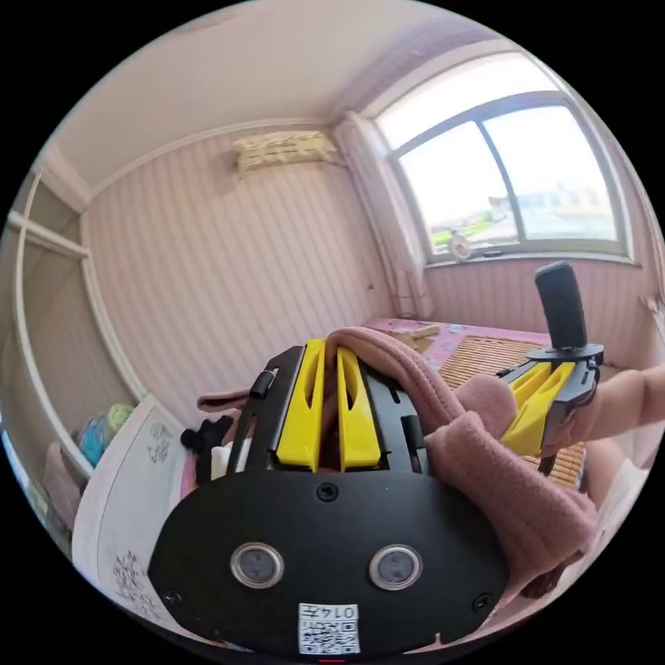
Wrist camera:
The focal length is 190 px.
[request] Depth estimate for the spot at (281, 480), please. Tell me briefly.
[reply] I'd say 4.8cm.
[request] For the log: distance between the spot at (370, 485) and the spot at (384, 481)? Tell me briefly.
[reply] About 0.4cm apart.
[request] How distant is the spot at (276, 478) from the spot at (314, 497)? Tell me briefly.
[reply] approx 1.3cm
